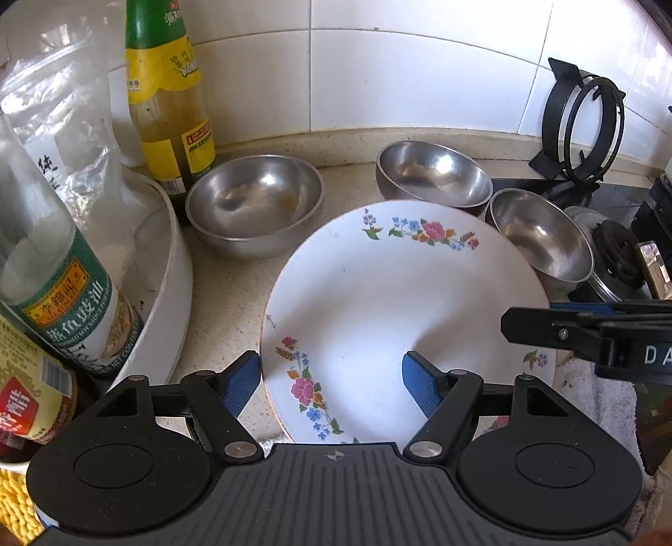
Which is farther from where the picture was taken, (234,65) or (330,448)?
(234,65)

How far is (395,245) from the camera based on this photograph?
18.5 cm

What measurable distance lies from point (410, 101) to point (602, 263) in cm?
30.7

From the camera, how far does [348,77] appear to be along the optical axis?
0.296 meters

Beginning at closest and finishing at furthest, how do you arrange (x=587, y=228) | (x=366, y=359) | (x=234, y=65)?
1. (x=366, y=359)
2. (x=234, y=65)
3. (x=587, y=228)

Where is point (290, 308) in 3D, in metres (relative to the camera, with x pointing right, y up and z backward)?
(-0.025, -0.012, -0.166)

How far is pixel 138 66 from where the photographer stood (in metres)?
0.162

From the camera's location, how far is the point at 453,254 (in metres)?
0.182

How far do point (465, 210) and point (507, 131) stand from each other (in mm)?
277

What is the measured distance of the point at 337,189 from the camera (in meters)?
0.342

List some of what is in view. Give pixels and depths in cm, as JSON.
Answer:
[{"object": "green-capped yellow-labelled bottle", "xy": [166, 97], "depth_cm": 18.9}, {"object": "speckled beige tabletop", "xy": [235, 286], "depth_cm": 25.4}, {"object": "white round tray", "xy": [166, 286], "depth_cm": 17.9}]

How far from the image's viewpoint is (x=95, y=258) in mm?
142

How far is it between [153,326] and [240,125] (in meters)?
0.246

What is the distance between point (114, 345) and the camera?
0.515 feet

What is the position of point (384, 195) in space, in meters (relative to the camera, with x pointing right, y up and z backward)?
(0.044, 0.084, -0.286)

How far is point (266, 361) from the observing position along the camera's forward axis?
0.498 feet

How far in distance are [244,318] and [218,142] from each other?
0.697 feet

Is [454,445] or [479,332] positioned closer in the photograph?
[454,445]
